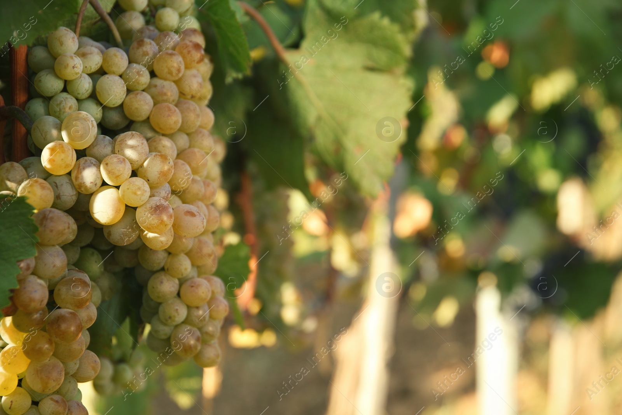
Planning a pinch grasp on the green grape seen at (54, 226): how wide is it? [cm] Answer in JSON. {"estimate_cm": 1.6}
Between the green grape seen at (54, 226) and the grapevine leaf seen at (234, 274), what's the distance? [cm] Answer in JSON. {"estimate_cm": 11.6}
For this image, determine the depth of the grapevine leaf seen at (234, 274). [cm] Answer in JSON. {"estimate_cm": 34.9}
